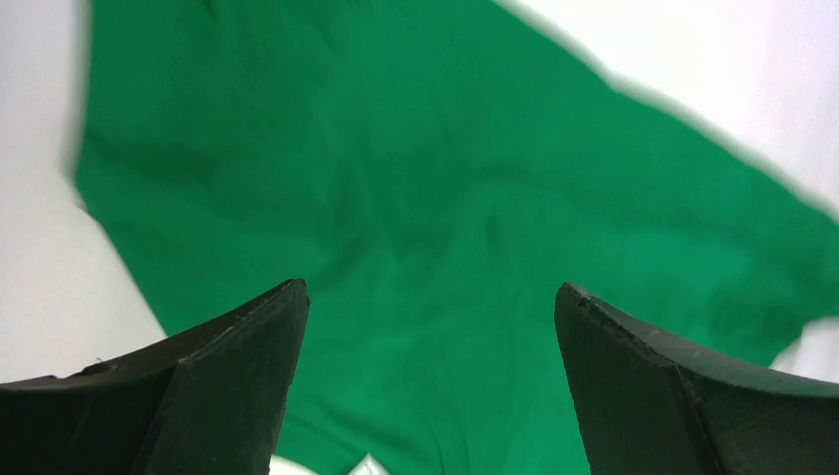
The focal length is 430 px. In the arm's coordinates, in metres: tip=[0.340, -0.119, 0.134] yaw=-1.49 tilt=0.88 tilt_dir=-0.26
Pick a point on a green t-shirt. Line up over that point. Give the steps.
Green t-shirt: pixel (445, 197)
Spot straight below the gripper: (357, 260)
Error right in the picture ≈ 0.054 m
Error up in the picture ≈ 0.038 m
Picture right, in the arm's axes = (cos(yaw), sin(yaw)) = (cos(-1.49), sin(-1.49)) = (0.081, -0.997)
Picture up, in the arm's axes = (-sin(yaw), cos(yaw)) = (0.997, 0.081)
Move = error right * picture right + error up * picture up = 0.054 * (0.081, -0.997) + 0.038 * (0.997, 0.081) = (0.042, -0.051) m
Target = tip + move = (0.340, -0.119) + (0.042, -0.051) = (0.382, -0.170) m
Distance to move = sqrt(0.042^2 + (-0.051)^2) = 0.066 m
Already lined up (within 0.02 m)? 0.066 >= 0.02, so no
